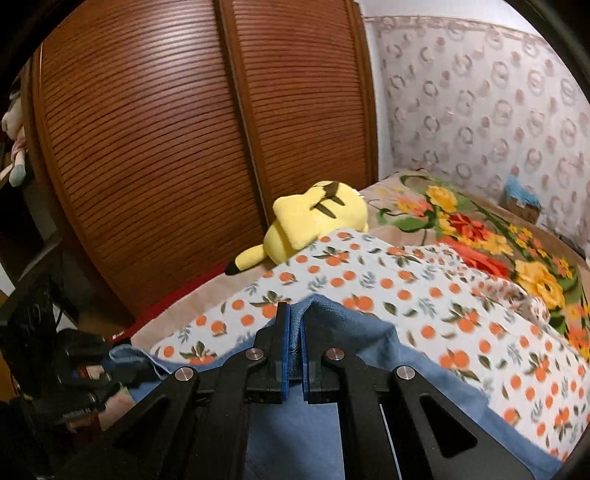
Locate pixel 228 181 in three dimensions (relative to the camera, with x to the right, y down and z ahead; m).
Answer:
(-0.218, -0.248, 0.748)

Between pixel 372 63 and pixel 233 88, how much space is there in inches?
64.87

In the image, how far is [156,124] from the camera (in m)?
0.507

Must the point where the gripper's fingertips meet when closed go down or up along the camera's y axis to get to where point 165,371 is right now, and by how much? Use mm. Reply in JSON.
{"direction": "down", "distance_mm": 80}

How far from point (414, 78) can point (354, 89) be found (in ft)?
3.467

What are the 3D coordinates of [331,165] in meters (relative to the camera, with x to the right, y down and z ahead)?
(0.182, -0.402, 0.997)

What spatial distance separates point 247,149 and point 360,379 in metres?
0.804

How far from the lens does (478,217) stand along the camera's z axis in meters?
0.873

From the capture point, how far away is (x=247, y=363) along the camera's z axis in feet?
0.246

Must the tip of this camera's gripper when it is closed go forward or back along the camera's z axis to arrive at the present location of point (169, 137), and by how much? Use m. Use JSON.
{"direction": "forward", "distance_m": 0.424}

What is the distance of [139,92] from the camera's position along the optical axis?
1.387 feet

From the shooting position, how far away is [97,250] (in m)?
0.526

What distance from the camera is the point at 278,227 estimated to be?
70.7cm

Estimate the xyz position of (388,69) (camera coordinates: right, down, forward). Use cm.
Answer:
(85.0, -160.9, 141.1)

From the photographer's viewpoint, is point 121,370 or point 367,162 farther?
point 367,162

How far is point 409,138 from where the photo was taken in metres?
1.701

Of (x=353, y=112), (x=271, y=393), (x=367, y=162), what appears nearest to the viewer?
(x=271, y=393)

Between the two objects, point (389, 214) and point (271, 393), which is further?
point (389, 214)

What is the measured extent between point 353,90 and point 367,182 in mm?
534

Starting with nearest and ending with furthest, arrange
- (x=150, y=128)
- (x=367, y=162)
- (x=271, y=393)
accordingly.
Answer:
(x=271, y=393) → (x=150, y=128) → (x=367, y=162)

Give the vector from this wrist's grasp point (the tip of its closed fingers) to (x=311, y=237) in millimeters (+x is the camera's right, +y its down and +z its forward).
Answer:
(53, -81, 525)

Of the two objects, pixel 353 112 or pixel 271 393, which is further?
pixel 353 112

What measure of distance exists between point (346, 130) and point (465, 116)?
1.216 metres

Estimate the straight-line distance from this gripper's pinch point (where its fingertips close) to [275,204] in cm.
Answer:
64.2

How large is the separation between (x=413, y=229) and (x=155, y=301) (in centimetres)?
104.5

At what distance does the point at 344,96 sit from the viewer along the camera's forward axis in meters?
0.867

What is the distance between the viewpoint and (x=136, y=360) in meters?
0.181
